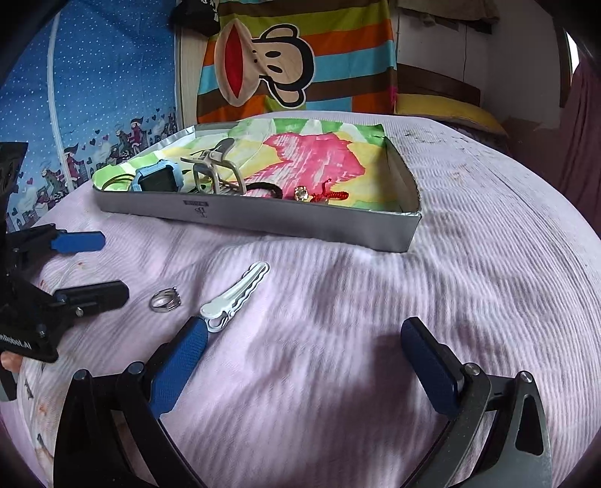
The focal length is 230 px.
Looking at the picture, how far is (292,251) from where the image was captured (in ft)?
0.497

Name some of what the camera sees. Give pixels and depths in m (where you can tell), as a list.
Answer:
- black hair tie [267, 188]
- shallow grey tray [282, 220]: 0.158 m
- white hair clip [237, 297]: 0.124 m
- silver ring [165, 299]
- blue watch [158, 180]: 0.187 m
- red cord charm [323, 195]

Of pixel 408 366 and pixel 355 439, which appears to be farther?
pixel 408 366

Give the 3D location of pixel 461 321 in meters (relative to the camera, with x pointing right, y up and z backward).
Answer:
(0.088, -0.037, -0.101)

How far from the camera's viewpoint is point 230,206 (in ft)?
0.517

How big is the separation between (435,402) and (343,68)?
1.634 m

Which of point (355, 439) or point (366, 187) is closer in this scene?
point (355, 439)

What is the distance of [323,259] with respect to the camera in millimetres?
146

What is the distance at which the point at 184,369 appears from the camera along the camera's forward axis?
0.078m

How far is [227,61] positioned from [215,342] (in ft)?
5.330

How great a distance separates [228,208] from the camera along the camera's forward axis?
0.523ft

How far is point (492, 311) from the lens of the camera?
0.317ft

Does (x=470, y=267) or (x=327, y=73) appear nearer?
(x=470, y=267)

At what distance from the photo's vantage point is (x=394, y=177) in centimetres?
23.6

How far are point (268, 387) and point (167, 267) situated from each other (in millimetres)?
125

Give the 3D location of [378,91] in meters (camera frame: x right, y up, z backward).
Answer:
(0.459, 0.970, -1.079)

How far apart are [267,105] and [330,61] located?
1.792ft

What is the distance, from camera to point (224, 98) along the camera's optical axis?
1.124 meters
